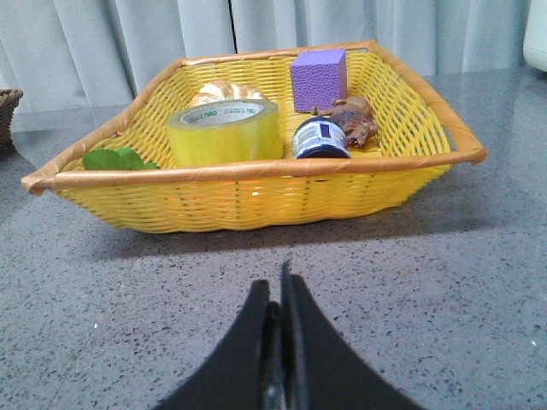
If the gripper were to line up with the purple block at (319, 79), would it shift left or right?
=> right
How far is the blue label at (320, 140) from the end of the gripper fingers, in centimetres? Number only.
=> 21.6
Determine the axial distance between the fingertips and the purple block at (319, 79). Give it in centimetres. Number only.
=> 42.6
